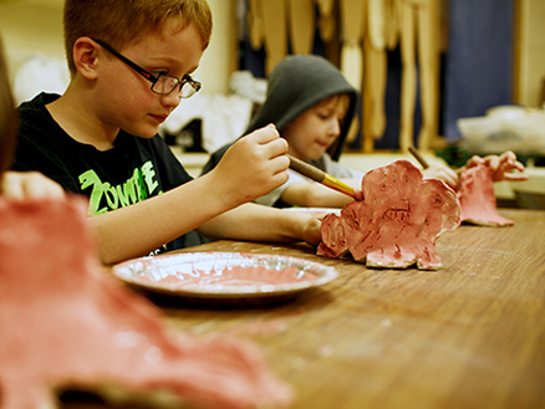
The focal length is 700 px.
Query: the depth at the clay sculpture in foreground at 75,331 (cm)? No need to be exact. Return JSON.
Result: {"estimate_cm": 42}
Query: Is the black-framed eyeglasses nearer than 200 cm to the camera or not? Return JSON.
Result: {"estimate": true}
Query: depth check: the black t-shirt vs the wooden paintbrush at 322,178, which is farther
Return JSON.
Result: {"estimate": "black t-shirt"}
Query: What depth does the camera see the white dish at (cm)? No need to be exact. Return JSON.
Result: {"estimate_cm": 64}
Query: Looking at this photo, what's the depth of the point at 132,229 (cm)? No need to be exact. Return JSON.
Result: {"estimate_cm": 71}
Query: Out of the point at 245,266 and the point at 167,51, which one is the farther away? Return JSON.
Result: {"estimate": "point at 167,51"}
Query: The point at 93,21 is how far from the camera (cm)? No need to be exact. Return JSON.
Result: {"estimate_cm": 86}
